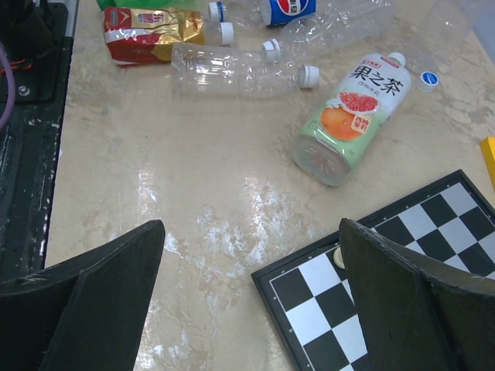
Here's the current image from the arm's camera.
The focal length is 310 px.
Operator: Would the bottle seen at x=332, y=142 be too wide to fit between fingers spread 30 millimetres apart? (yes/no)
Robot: yes
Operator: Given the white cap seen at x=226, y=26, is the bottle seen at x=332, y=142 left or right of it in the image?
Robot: right
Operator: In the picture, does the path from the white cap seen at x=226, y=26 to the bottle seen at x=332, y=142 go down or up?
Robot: down
